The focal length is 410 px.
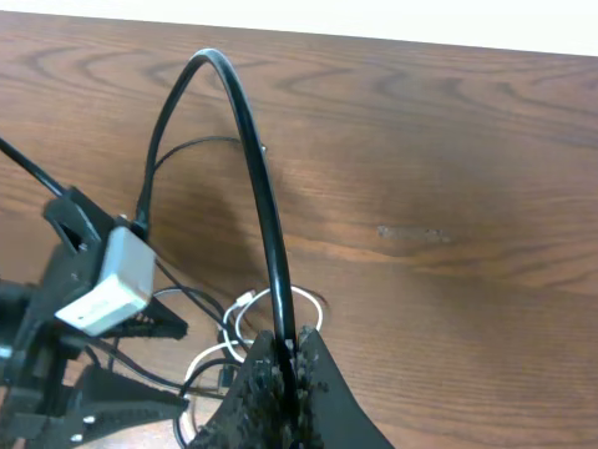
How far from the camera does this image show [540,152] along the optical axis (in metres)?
0.529

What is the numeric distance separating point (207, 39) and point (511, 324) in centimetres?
56.4

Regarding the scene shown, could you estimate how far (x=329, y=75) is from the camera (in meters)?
0.581

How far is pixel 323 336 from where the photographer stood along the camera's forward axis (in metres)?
0.442

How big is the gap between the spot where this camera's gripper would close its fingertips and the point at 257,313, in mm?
365

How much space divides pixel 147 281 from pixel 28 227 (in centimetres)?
39.5

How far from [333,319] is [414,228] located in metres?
0.147

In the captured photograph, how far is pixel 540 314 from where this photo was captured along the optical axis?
0.450m

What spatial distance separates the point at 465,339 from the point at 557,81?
0.391m

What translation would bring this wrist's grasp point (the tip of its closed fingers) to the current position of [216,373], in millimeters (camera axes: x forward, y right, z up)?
(332, -84, -124)

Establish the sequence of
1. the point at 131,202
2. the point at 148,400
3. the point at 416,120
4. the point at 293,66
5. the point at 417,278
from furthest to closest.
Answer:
the point at 293,66 → the point at 416,120 → the point at 131,202 → the point at 417,278 → the point at 148,400

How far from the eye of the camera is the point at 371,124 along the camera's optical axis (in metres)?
0.549

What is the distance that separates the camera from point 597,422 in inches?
16.15

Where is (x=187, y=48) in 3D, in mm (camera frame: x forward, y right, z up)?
(605, -170, 269)

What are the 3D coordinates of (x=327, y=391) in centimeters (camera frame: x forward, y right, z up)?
(7.2, 0.5, -2.9)

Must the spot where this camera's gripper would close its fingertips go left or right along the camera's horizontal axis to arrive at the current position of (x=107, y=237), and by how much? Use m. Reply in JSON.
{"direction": "left", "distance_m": 0.094}

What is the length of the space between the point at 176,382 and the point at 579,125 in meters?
0.593

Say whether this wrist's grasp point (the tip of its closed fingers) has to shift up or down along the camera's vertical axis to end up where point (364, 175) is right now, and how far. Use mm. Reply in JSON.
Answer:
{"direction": "up", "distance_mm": 97}

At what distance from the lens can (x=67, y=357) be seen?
220mm

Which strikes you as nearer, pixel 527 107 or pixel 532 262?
pixel 532 262

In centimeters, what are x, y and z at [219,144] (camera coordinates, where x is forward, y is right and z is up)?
(53.8, -10.7, 10.8)

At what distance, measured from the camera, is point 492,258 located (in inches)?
18.69

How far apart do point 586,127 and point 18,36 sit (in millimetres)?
848

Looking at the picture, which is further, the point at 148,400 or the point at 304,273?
the point at 304,273

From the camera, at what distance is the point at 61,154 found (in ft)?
1.751

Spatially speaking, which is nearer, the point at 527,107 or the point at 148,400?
the point at 148,400

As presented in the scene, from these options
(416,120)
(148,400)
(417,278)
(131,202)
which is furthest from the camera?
(416,120)
